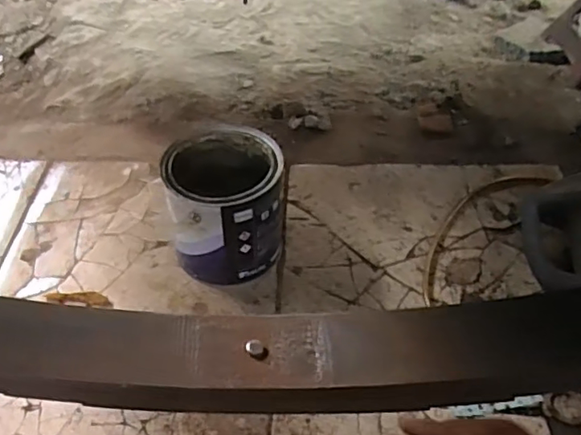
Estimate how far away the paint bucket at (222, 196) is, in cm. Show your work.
Edges: (222, 126), (222, 286)
Physical size ≈ 21.6 cm
Size in pixels = 286 - 126 = 160 px
Focal length ≈ 570 px
Distance = focal length * physical size / size in pixels = 570 * 21.6 / 160 = 77.0 cm
